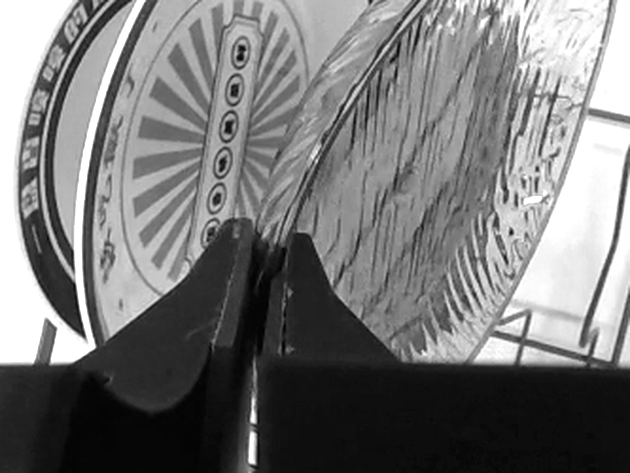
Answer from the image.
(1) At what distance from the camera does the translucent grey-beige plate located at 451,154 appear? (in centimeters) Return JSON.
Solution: {"answer_cm": 18.7}
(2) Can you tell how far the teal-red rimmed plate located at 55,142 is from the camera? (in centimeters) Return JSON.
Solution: {"answer_cm": 24.9}
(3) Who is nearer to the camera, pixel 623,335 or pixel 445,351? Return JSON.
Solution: {"answer": "pixel 445,351"}
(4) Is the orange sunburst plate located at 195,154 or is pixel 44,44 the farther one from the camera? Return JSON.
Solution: {"answer": "orange sunburst plate located at 195,154"}
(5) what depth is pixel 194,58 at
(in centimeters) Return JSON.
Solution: {"answer_cm": 24.7}
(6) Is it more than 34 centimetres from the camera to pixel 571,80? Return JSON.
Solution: {"answer": false}
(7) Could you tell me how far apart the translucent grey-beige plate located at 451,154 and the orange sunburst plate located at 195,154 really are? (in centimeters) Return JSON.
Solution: {"answer_cm": 10.8}
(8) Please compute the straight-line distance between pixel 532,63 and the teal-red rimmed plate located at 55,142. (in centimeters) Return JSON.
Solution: {"answer_cm": 15.7}
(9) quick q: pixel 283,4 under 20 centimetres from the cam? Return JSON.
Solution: {"answer": false}
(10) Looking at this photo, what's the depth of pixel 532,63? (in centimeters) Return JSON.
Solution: {"answer_cm": 19.2}
